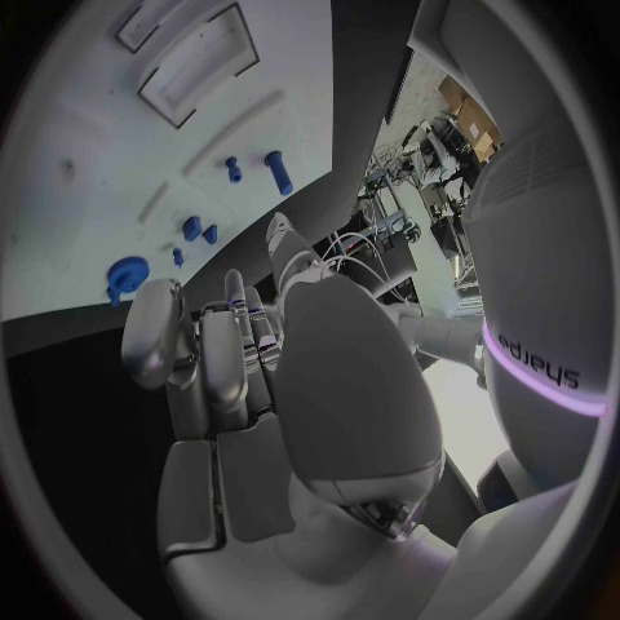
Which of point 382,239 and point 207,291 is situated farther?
point 382,239

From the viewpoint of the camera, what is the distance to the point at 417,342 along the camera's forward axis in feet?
1.410

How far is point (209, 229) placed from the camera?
8.36 inches

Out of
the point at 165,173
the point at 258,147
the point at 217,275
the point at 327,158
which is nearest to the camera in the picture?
the point at 165,173

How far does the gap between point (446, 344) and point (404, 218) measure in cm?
131.1

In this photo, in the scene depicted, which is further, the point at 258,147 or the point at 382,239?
the point at 382,239

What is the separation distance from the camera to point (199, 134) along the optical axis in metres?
0.101

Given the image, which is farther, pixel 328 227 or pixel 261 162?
pixel 328 227

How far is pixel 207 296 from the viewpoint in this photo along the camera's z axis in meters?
0.479

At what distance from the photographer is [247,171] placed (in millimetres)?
167

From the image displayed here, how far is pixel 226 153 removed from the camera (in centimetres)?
12.9

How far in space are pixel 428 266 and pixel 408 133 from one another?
197.5cm

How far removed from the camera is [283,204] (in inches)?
11.56

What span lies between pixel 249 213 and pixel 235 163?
0.116 meters

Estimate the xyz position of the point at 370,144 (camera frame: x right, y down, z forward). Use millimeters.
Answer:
(113, -232, 239)

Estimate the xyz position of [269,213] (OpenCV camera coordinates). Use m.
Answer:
(-0.066, -0.140, 0.295)

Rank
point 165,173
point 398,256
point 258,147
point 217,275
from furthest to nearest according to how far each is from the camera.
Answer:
point 398,256, point 217,275, point 258,147, point 165,173

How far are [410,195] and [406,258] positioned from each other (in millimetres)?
2085

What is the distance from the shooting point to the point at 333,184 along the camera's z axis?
1.040 feet

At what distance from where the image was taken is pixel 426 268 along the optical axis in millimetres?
2848

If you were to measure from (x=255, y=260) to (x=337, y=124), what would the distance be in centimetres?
35.4

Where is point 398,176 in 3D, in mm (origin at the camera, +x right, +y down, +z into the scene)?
(1639, -1884, 2466)

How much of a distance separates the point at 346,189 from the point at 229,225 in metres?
0.277
